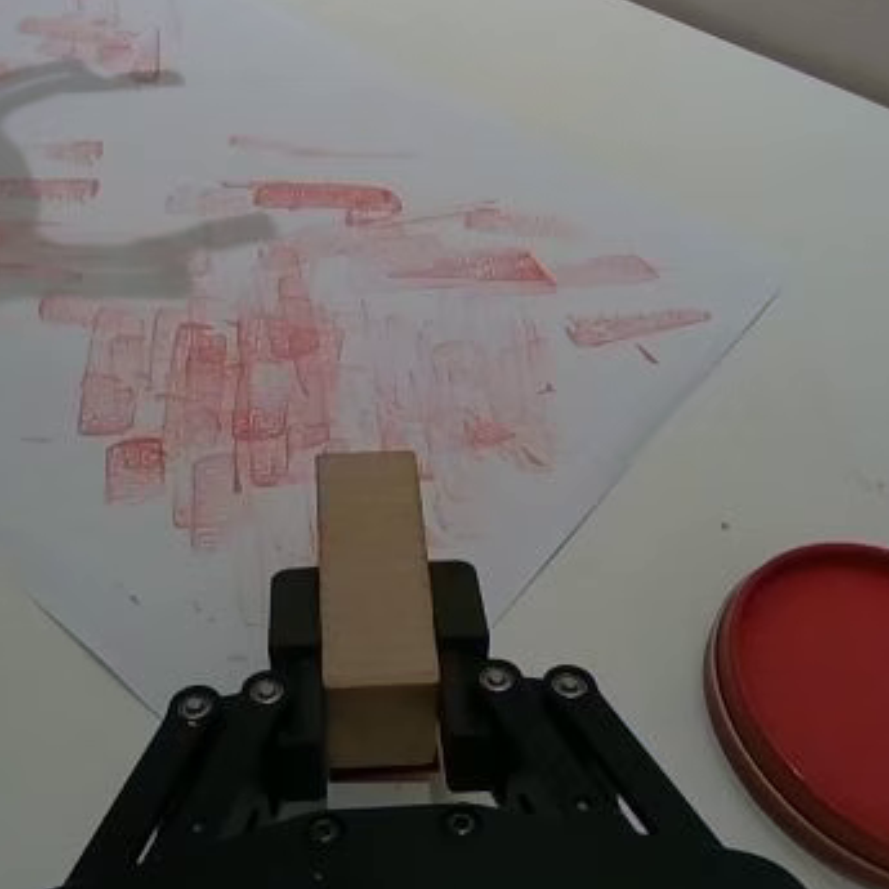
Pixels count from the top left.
[INFO] the stamp depth from viewpoint (millimeters): 161
[INFO] longest side of the stamp (millimeters): 51
[INFO] width across the stamp (millimeters): 18
